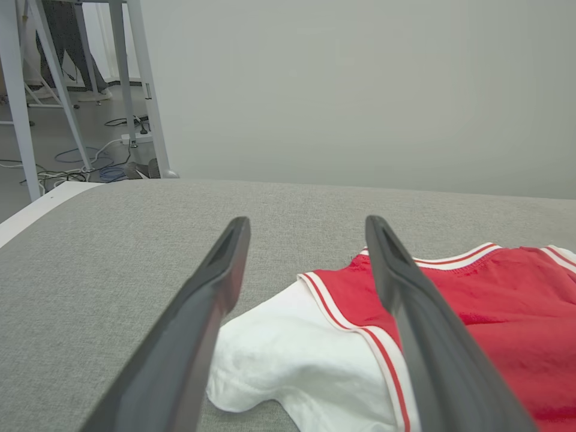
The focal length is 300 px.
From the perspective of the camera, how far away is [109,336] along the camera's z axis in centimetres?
23.3

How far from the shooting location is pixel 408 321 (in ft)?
0.23

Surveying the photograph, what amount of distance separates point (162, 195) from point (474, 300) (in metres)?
0.41

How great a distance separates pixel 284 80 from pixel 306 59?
62mm

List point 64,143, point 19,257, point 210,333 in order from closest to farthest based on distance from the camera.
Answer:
point 210,333 → point 19,257 → point 64,143

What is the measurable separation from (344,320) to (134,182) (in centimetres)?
41.5

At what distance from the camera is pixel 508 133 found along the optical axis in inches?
23.86

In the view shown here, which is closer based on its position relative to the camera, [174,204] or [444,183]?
[174,204]

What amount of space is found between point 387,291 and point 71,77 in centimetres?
335.5

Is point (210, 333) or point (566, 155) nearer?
point (210, 333)

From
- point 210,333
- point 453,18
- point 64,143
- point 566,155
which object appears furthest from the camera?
point 64,143

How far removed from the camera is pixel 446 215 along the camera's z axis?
0.40 metres

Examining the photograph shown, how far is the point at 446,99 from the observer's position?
0.59m

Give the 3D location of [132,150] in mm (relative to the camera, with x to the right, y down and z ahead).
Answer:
(-817, -346, 1533)

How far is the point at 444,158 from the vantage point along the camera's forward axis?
65.6 centimetres

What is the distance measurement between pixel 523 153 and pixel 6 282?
2.950ft

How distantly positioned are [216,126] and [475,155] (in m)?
0.60

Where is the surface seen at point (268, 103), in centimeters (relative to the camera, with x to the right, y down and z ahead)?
(-4.3, -24.9, 63.8)

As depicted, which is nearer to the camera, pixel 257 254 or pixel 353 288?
pixel 353 288

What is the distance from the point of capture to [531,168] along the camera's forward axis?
25.22 inches

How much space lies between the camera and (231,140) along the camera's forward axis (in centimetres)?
69.9

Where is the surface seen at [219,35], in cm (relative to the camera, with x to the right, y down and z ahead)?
(-13.7, -36.3, 57.4)

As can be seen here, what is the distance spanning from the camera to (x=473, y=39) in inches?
20.47
